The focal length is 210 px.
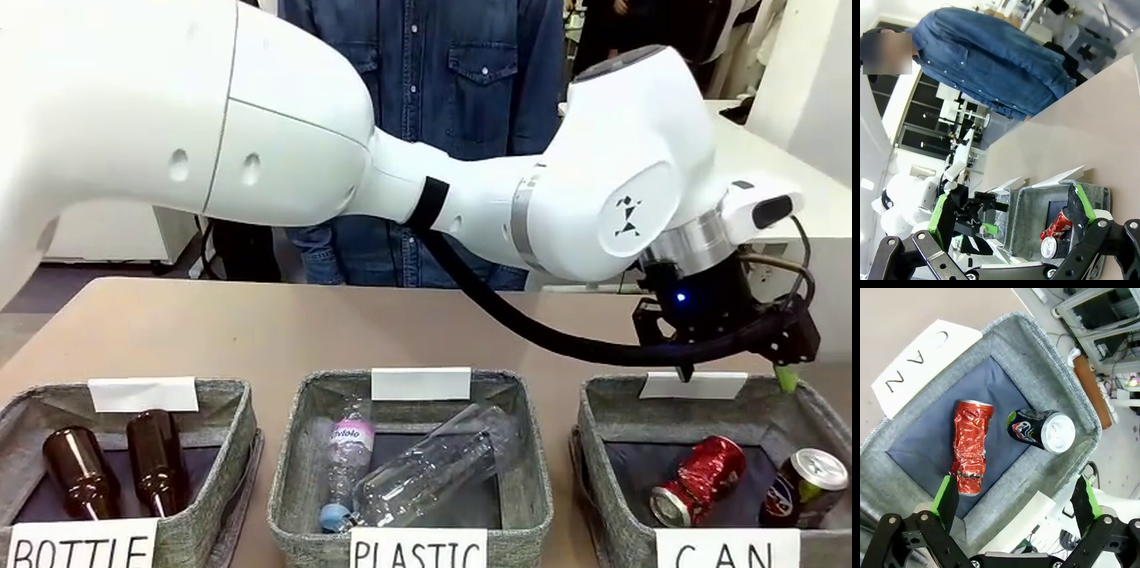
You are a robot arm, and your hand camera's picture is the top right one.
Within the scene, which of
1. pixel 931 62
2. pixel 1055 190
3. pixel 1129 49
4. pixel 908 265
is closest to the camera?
pixel 908 265

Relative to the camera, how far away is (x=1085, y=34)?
146.5 centimetres

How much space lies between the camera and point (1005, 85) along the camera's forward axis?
0.86 m

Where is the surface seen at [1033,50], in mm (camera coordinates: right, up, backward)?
(132, 349, -778)

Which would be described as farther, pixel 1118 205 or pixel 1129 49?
pixel 1129 49

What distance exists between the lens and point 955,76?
0.85 meters

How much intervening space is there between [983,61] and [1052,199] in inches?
21.99

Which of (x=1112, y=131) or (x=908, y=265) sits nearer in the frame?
(x=908, y=265)

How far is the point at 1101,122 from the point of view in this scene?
0.53m

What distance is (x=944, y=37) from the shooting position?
729 mm

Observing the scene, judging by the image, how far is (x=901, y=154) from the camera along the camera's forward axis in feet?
16.34

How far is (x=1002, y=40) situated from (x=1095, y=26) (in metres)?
1.62

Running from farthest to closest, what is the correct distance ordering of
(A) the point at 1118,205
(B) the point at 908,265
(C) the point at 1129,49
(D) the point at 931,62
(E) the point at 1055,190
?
1. (C) the point at 1129,49
2. (D) the point at 931,62
3. (E) the point at 1055,190
4. (A) the point at 1118,205
5. (B) the point at 908,265

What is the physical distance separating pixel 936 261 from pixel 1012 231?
55.9cm

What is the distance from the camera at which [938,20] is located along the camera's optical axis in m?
0.69

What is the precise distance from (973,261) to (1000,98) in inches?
34.72

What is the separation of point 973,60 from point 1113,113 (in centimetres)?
54.1

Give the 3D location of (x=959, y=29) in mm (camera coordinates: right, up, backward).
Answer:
(-148, 410, -710)

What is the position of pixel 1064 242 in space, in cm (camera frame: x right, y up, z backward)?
(12.9, -20.4, -38.1)

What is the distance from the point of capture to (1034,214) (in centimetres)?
60.2

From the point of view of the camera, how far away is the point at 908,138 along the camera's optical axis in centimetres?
501.0

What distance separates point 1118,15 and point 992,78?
1513 mm

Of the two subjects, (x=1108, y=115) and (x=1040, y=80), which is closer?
(x=1108, y=115)
